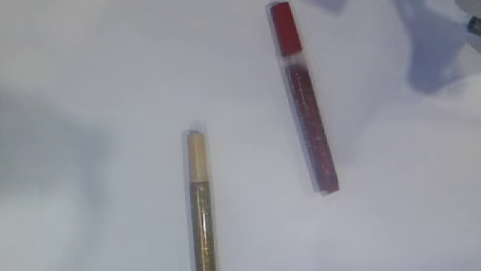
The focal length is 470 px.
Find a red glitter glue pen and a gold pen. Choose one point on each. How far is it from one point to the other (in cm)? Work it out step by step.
Red glitter glue pen: pixel (289, 43), depth ~ 30.6 cm
Gold pen: pixel (197, 145), depth ~ 30.8 cm
Difference in the image plane ~ 9.0 cm
Depth difference = 30.8 - 30.6 = 0.2 cm
Straight-line distance = sqrt(difference in the image plane**2 + depth difference**2) = sqrt(9.0**2 + 0.2**2) = 9.0 cm
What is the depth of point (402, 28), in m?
0.321
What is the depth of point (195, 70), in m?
0.313
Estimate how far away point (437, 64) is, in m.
0.326
